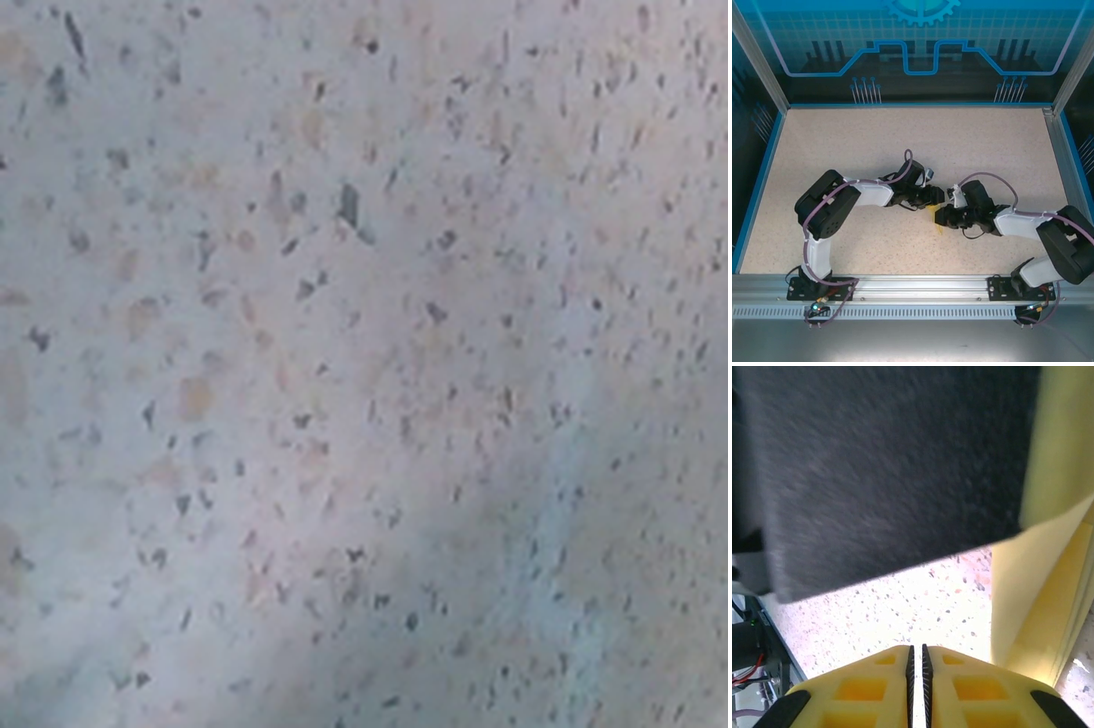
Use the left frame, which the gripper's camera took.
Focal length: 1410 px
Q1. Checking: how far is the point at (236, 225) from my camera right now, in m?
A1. 0.122m

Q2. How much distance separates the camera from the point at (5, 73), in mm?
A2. 98mm

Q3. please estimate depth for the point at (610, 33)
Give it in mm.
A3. 182mm

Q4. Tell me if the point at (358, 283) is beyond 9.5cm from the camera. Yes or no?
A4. yes

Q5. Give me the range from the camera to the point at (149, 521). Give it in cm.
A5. 11.6cm

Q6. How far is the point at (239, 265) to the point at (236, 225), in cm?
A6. 0.3cm

